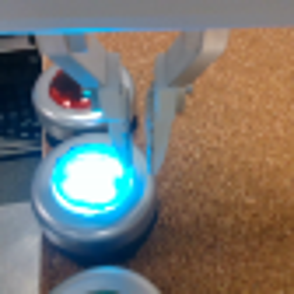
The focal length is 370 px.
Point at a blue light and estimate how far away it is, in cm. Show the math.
Location: (89, 180)
Edges: (54, 180), (131, 180)
Apparent span = 131 - 54 = 77 px
Physical span ≈ 4.0 cm
Distance = focal length · physical span / apparent span = 370 · 4.0 / 77 = 19.2 cm
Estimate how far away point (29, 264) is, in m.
0.66
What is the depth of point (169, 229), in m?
0.22
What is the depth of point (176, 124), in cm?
27.3
